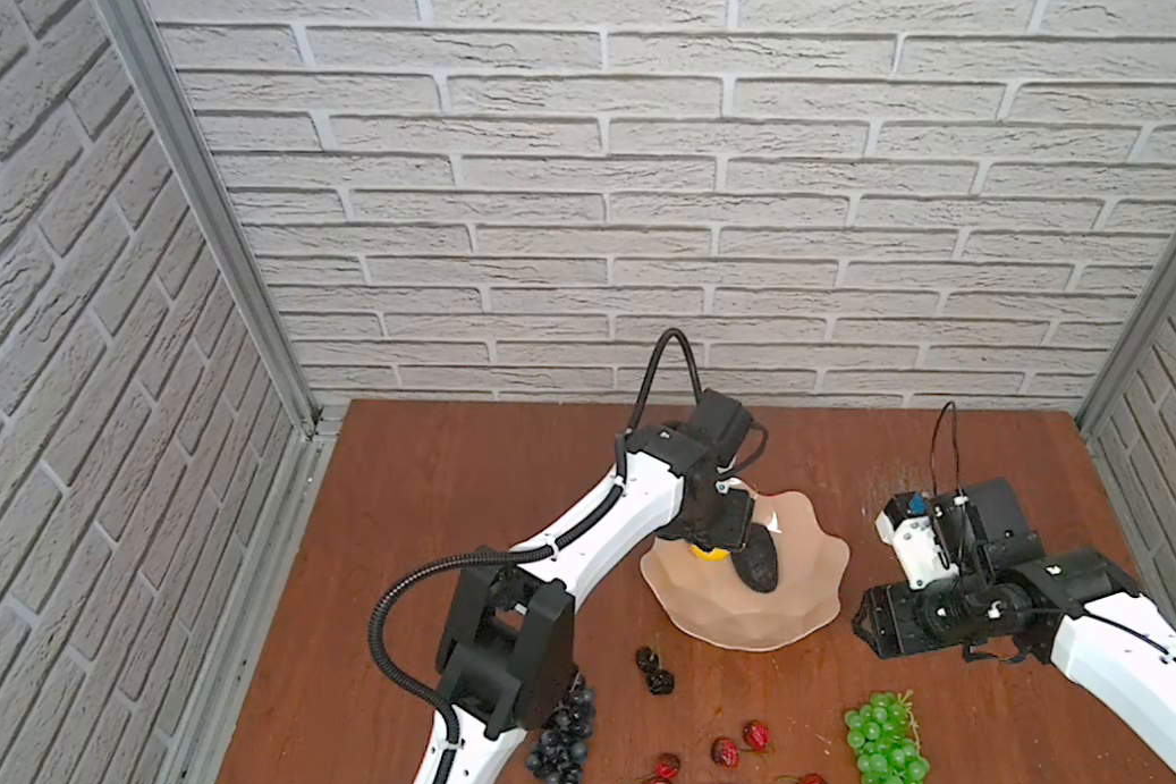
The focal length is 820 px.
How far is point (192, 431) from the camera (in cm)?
97.3
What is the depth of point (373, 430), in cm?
122.7
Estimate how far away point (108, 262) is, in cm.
81.8
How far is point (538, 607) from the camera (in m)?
0.60
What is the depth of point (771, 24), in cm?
86.0
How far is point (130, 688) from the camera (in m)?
0.86
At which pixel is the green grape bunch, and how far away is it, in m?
(885, 732), 0.884 m
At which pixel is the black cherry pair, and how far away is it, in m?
(658, 682), 0.941 m
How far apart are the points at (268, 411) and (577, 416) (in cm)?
44.1
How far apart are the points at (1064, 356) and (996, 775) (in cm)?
63.9
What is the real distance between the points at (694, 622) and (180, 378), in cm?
66.4
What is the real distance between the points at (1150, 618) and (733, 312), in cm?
73.2
